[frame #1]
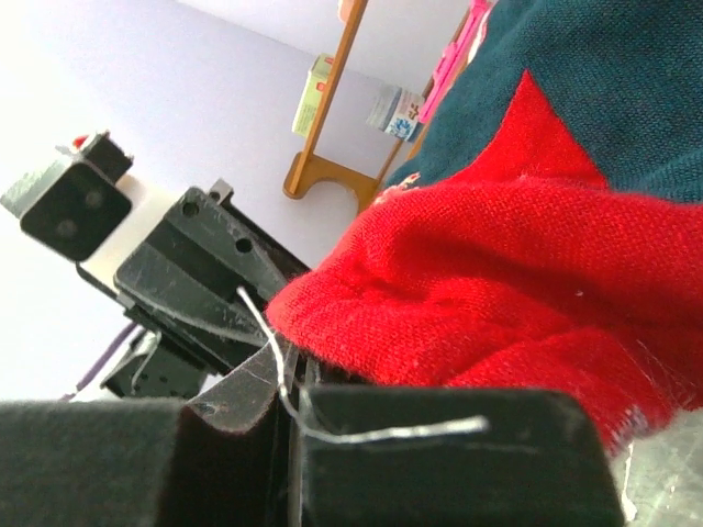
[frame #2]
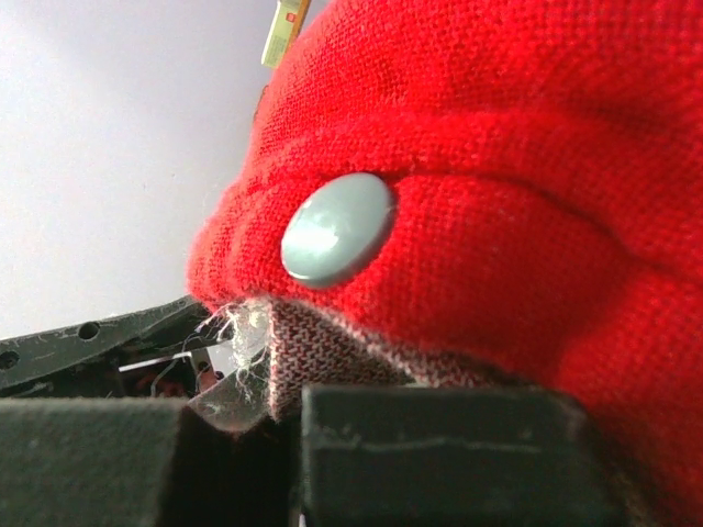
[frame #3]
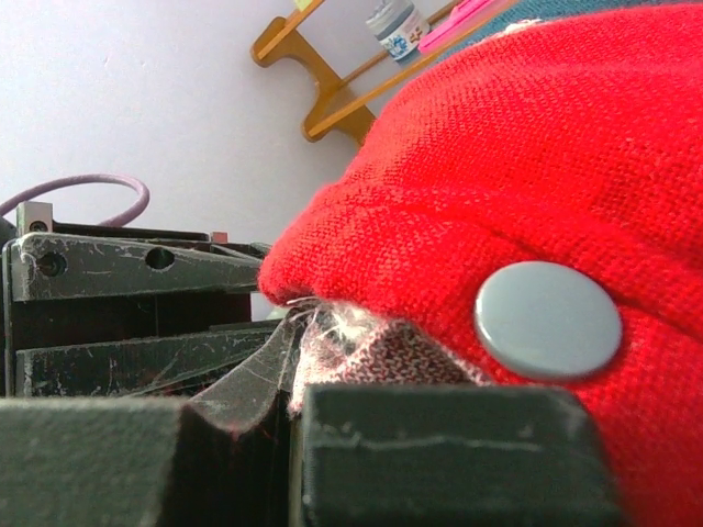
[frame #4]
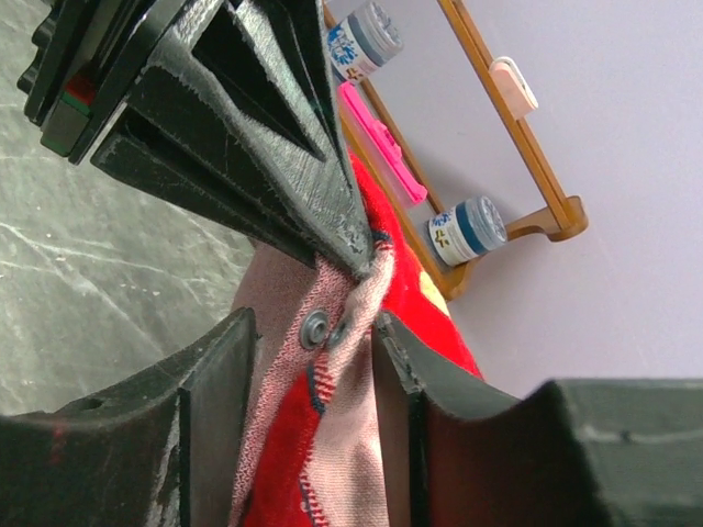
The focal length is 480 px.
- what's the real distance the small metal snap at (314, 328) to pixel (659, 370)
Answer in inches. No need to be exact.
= 23
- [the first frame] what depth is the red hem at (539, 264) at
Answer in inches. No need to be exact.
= 4
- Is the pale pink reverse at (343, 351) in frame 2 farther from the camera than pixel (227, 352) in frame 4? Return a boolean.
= false
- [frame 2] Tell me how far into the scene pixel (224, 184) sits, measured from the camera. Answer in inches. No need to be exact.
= 33
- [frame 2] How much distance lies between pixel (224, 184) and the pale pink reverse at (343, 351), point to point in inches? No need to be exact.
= 32
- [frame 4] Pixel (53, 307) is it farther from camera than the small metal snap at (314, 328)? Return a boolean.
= true
